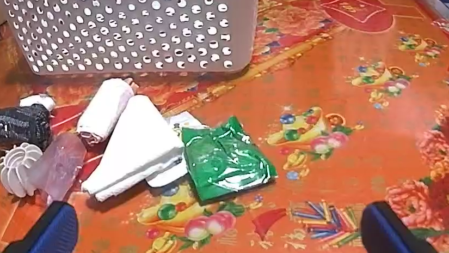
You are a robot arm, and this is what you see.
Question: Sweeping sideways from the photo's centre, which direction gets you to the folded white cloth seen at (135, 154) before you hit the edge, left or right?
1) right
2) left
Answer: 2

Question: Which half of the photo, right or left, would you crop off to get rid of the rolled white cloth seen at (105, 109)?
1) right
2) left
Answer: 2

